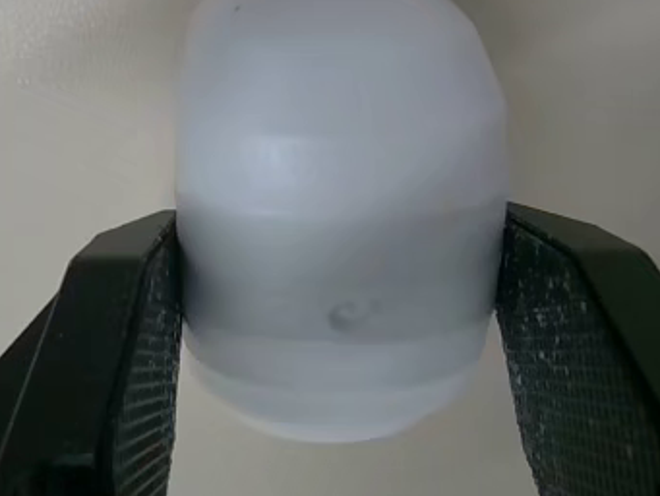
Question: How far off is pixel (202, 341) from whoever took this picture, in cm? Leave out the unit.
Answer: 9.1

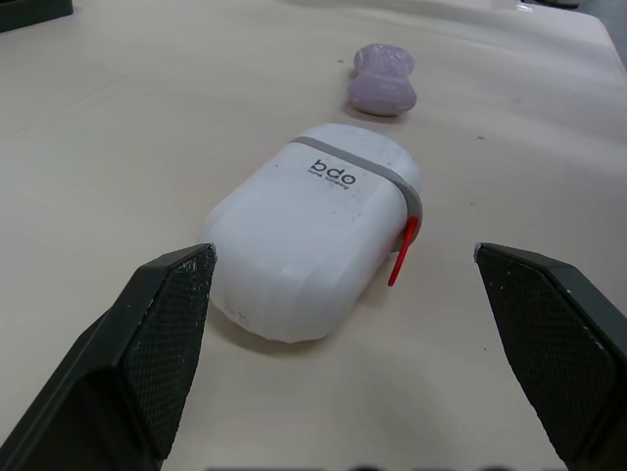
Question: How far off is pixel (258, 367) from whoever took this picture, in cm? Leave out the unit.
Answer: 12.3

